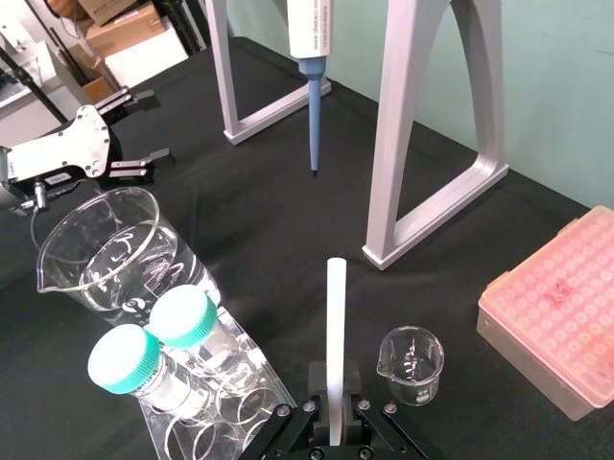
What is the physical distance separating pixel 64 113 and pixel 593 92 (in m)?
1.254

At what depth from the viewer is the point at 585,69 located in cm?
51.9

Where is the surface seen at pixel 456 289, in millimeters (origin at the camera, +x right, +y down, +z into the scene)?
(118, 44, 305)

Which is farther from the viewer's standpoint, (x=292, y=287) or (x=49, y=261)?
(x=292, y=287)

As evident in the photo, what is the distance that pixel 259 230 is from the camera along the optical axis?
1.306 ft

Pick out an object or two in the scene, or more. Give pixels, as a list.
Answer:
- stirring rod (335, 317)
- small beaker (412, 364)

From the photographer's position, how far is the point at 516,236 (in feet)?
1.053

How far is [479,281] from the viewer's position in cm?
30.5

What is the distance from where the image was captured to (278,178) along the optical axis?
0.442 m

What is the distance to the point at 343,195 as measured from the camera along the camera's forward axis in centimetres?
40.0

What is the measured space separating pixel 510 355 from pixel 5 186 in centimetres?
44.0

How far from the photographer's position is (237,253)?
38.5 centimetres

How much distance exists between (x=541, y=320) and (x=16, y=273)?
1.770 feet

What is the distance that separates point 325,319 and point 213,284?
0.107 meters

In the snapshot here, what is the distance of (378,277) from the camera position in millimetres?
330

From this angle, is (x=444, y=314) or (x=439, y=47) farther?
(x=439, y=47)

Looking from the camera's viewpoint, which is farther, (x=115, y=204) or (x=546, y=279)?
(x=115, y=204)

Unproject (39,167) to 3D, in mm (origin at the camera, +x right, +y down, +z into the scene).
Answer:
(-251, -64, 347)
